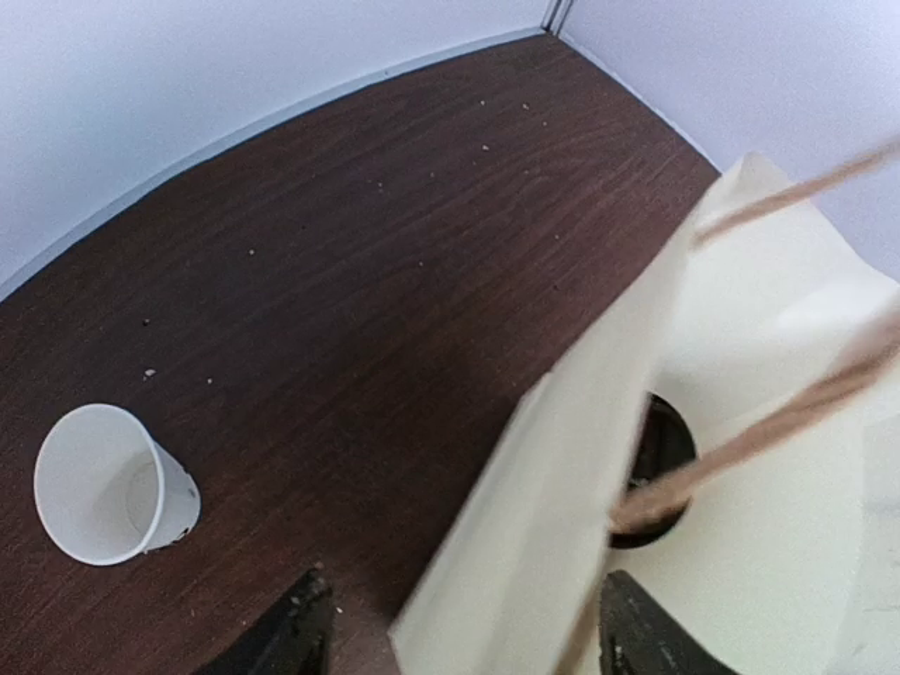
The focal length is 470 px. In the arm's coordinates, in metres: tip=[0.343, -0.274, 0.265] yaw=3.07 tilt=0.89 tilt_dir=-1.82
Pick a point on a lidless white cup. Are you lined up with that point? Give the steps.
Lidless white cup: pixel (114, 498)
Where the gripper would land if lowered vertically: (391, 570)
Offset right in the image ≈ -0.207 m
Offset up in the image ≈ 0.025 m
Image right, in the arm's axes = (cos(yaw), sin(yaw)) = (cos(3.07), sin(3.07)) = (-0.997, 0.072)
Image up, in the arm's axes = (-sin(yaw), cos(yaw)) = (-0.072, -0.997)
Move = offset right × image right + offset up × image up = -0.207 × (-0.997, 0.072) + 0.025 × (-0.072, -0.997) = (0.205, -0.040) m
Goal = tip + move = (0.343, -0.274) + (0.205, -0.040) = (0.548, -0.314) m
Length of the move = √(0.205² + (-0.040)²) = 0.209 m
Lined up (within 0.02 m)? 0.209 ≥ 0.02, so no
